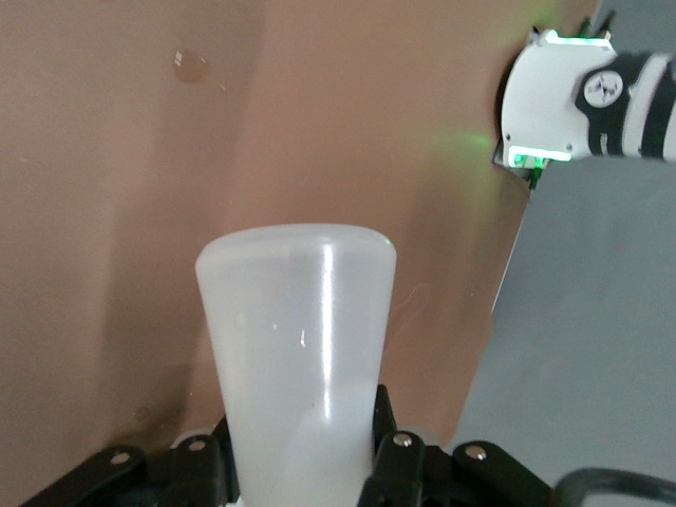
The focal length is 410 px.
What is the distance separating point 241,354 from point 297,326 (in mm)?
19

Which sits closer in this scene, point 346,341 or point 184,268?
point 346,341

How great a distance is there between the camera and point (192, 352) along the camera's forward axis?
32.0 centimetres

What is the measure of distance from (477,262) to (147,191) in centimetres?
51.9

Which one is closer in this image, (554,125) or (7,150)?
(7,150)

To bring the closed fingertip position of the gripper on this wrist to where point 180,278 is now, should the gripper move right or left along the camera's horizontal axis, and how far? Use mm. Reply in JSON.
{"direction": "left", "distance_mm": 104}

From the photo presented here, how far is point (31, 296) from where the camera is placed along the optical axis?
23.1cm

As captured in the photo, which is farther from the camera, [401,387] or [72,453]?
[401,387]

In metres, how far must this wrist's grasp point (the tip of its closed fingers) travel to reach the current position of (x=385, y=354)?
0.377

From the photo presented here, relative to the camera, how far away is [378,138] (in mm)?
397

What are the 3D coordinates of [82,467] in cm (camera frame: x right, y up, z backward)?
(-6.6, -5.4, -10.3)

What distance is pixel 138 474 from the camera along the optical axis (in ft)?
0.344

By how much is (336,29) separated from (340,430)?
0.308 metres

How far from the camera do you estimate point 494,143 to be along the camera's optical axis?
22.31 inches

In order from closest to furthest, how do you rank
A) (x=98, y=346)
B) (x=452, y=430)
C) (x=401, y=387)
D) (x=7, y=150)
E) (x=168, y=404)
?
(x=7, y=150) < (x=98, y=346) < (x=168, y=404) < (x=401, y=387) < (x=452, y=430)

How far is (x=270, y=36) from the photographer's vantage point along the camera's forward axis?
0.285 metres

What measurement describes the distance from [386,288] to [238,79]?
0.711 feet

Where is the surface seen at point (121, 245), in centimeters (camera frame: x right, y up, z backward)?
(-13.9, 0.6, -25.8)

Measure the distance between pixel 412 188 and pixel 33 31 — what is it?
35.1cm

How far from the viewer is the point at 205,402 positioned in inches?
13.54

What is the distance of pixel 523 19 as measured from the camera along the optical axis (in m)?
0.519

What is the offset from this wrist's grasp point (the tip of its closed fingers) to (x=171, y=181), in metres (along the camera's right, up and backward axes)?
(-0.100, 0.109, -0.104)

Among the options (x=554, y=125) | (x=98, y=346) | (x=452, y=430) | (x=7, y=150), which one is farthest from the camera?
(x=452, y=430)

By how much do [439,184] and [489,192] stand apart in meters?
0.142

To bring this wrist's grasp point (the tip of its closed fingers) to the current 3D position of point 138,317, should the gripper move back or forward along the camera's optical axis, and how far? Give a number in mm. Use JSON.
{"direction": "forward", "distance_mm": 117}

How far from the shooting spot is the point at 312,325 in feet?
0.368

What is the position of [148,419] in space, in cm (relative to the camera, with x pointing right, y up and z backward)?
(-14.7, -12.6, -30.9)
